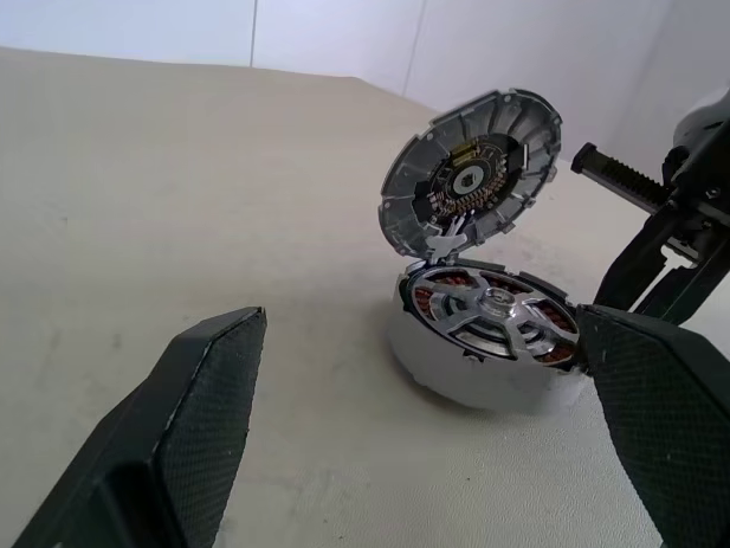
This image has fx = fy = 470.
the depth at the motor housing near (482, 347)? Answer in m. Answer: That's 0.188 m.
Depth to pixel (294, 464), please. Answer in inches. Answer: Approximately 6.1 in.
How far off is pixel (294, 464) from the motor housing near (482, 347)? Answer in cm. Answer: About 8.5 cm, straight-line.
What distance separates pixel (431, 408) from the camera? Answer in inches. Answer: 7.4 in or so.
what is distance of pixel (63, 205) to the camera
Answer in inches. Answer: Around 10.5 in.
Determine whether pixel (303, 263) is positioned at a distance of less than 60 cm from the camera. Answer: Yes
